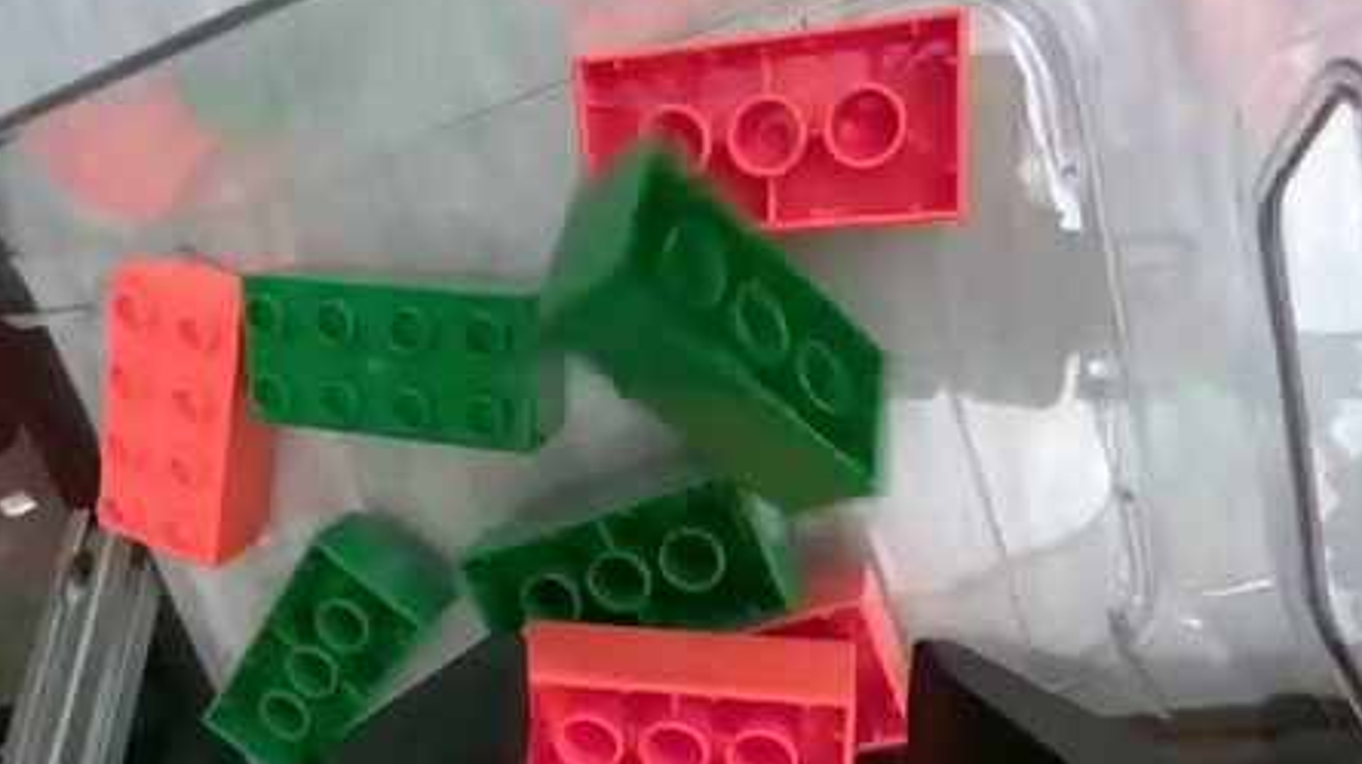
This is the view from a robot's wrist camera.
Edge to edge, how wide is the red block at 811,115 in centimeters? 3.1
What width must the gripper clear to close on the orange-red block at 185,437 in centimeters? 3.4
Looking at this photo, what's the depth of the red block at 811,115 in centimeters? 16.8
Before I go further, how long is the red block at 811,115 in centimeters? 6.4
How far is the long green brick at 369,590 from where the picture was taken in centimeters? 22.4
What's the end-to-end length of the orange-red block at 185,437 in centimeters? 6.7
